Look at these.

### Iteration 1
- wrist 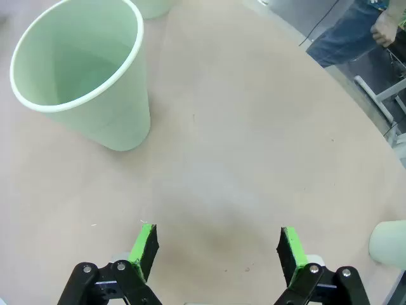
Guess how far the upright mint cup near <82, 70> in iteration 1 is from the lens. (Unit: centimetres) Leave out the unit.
17.1
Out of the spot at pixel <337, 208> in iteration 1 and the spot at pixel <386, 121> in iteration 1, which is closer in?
spot at pixel <337, 208> in iteration 1

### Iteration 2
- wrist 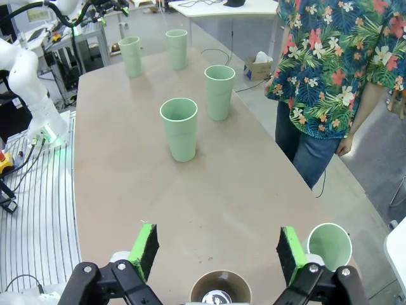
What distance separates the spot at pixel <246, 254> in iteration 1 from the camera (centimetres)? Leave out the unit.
25.0
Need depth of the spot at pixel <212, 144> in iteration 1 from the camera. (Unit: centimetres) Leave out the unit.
26.6

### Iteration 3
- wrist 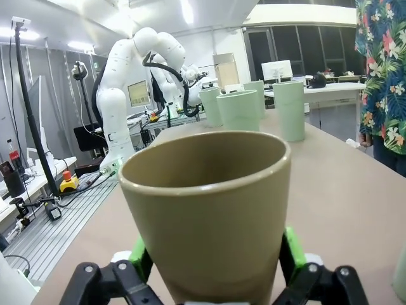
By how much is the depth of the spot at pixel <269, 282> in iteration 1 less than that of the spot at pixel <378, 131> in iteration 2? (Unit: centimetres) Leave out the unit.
177.1
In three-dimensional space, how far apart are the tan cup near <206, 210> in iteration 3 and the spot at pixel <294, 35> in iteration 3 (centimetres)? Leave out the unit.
669.1

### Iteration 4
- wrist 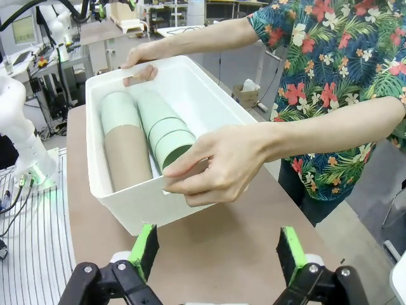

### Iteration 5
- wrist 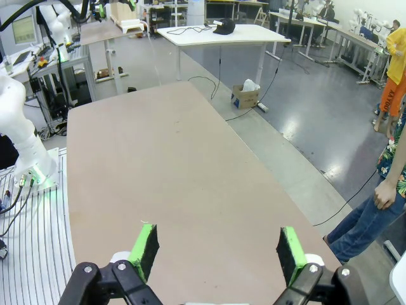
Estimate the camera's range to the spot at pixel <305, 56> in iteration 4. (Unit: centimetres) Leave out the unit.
50.2
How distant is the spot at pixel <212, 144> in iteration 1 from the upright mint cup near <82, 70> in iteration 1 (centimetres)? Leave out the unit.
16.3
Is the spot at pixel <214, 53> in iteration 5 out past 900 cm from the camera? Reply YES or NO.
NO.
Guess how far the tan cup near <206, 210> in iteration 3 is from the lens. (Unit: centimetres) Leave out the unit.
7.0
